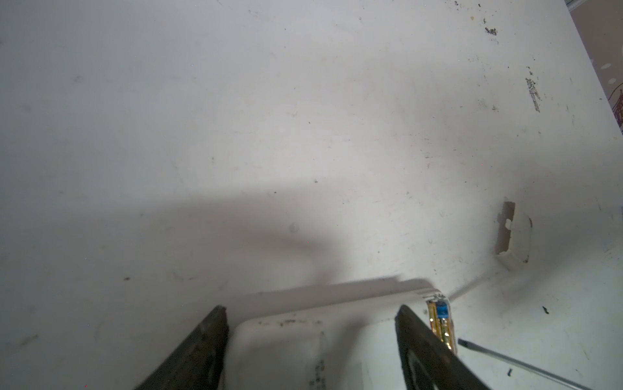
Q1. alignment move for the remote control at (303, 348)?
A1. Left: 0 cm / down: 1 cm

Q2. depth of the remote control at (303, 348)
(1) 2 cm
(2) 9 cm
(3) 4 cm
A2. 2

